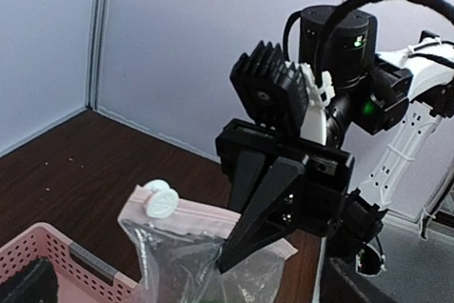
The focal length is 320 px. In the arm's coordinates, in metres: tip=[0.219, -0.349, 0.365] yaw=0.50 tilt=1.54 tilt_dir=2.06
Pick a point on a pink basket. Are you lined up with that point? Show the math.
Pink basket: pixel (93, 290)
Spot straight below the gripper: below the image
Offset right in the image ≈ -0.076 m
Offset up in the image ≈ 0.193 m
Image right, in the arm's axes = (cos(yaw), sin(yaw)) = (cos(0.50), sin(0.50)) = (0.878, 0.479)
Image up, in the arm's axes = (-sin(yaw), cos(yaw)) = (-0.479, 0.878)
Move = offset right * image right + offset up * image up = -0.076 * (0.878, 0.479) + 0.193 * (-0.479, 0.878) = (-0.159, 0.133) m
Target = tip + move = (0.219, -0.349) + (-0.159, 0.133) = (0.060, -0.216) m
Length of the move = sqrt((-0.159)^2 + 0.133^2) = 0.207 m
Lined up (within 0.02 m)? 0.207 >= 0.02, so no
